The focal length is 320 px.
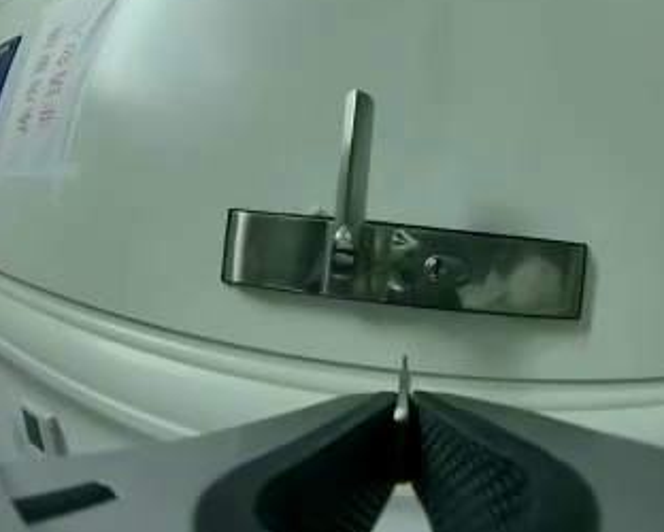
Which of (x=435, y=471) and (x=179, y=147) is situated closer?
(x=435, y=471)

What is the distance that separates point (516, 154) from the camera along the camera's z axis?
0.239 metres

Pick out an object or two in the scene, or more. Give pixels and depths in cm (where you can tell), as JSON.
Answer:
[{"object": "lock plate", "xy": [407, 262], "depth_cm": 25.6}, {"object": "key", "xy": [403, 381]}]

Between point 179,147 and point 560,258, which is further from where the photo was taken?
point 179,147

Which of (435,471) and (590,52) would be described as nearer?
(435,471)

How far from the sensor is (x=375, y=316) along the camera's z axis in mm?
276

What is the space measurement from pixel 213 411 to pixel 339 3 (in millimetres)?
428

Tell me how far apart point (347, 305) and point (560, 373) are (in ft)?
0.670

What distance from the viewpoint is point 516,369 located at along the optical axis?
0.811 feet

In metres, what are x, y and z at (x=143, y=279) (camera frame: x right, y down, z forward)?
(-0.202, 0.017, 0.336)

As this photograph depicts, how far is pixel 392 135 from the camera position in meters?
0.266

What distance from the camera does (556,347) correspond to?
0.237 metres

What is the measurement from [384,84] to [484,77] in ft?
0.311

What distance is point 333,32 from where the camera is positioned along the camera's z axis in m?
0.279

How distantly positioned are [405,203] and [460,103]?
0.107 metres

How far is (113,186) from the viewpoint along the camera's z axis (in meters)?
0.345

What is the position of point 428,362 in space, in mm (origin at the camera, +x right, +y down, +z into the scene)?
(81, 86, 266)

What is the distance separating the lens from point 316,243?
0.274 m
